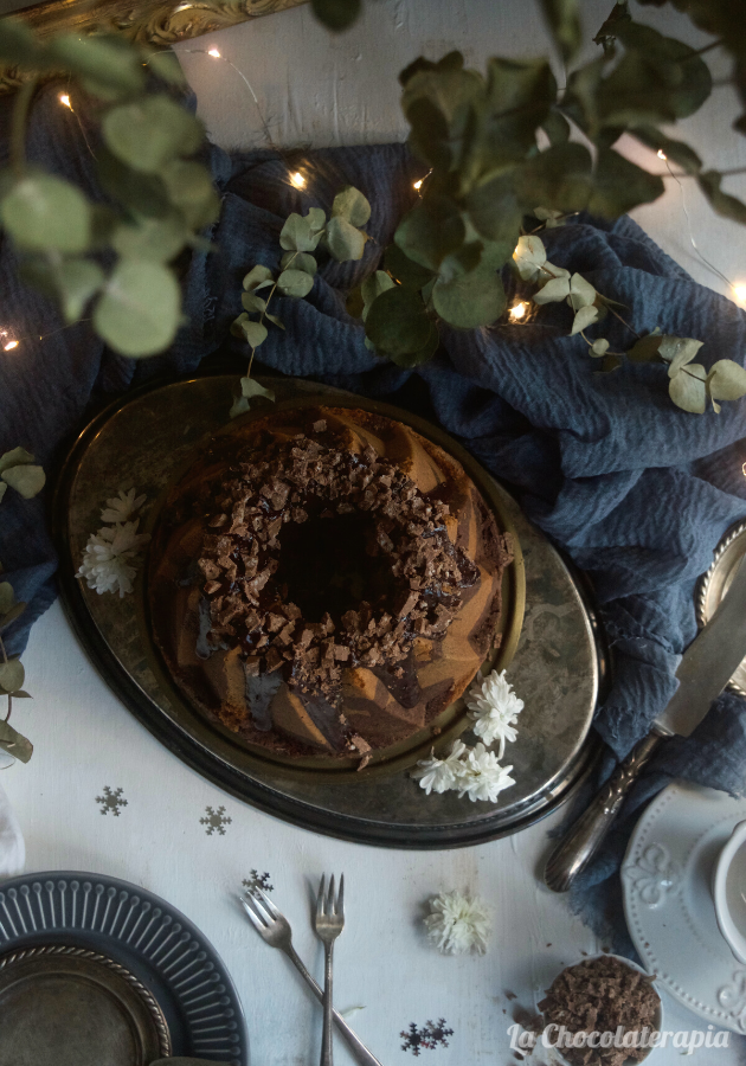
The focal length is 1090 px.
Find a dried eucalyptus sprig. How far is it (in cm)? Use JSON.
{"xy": [296, 273], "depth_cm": 66.4}
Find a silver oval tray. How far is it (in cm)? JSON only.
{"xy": [219, 753], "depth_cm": 70.1}
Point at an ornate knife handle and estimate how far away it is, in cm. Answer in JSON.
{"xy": [597, 819], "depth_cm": 69.3}
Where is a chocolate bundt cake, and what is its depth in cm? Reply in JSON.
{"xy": [323, 580], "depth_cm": 66.0}
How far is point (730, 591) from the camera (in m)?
0.692
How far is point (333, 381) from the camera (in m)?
0.714
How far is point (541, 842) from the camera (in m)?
0.709
